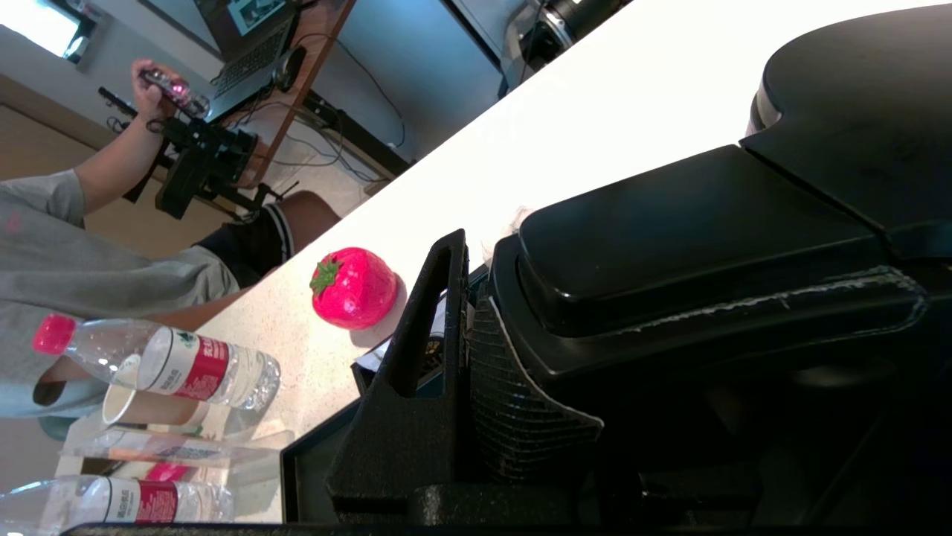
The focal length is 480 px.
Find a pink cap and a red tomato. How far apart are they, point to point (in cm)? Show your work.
Pink cap: at (54, 333), depth ≈ 40.6 cm
Red tomato: at (355, 280), depth ≈ 42.7 cm
Difference across the image ≈ 25.6 cm
Depth difference = 42.7 − 40.6 = 2.1 cm
Total distance = √(difference across the image² + depth difference²) = √(25.6² + 2.1²) = 25.7 cm
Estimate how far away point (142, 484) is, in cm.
44.3
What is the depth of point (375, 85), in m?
1.623
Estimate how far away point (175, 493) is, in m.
0.455
